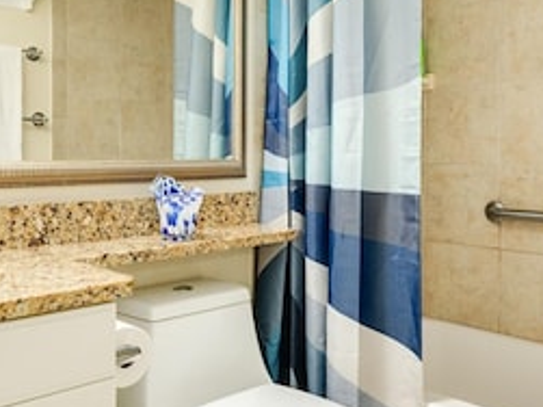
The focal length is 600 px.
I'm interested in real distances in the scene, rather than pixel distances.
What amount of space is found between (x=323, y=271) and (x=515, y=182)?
0.85 m

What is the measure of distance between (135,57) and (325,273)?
854 mm

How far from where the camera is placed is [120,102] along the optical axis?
1.65 meters

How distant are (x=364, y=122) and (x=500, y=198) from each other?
2.57 feet

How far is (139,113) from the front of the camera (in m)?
1.70

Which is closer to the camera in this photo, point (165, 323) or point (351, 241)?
point (165, 323)

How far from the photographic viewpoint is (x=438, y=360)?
7.70 ft

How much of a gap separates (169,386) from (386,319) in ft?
2.12

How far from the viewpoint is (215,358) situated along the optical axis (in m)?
1.60

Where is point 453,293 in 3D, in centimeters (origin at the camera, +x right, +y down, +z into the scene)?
(70, 34, 238)

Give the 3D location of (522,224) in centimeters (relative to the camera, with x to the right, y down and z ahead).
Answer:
(90, 7, 220)

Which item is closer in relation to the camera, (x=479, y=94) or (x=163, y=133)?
(x=163, y=133)

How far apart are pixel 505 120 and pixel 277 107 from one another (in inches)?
35.0

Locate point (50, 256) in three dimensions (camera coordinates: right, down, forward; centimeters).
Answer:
(-50, 12, 137)

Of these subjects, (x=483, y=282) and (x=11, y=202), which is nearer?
(x=11, y=202)

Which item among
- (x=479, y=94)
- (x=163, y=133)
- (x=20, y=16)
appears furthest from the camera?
(x=479, y=94)

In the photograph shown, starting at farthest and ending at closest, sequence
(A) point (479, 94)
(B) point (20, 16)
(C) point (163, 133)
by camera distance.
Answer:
(A) point (479, 94), (C) point (163, 133), (B) point (20, 16)

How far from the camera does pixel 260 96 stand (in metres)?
1.97

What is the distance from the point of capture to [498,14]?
2203 mm

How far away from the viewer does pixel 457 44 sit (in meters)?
2.32

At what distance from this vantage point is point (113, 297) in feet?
3.61

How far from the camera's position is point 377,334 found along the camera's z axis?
1.79 meters

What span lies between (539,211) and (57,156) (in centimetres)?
162
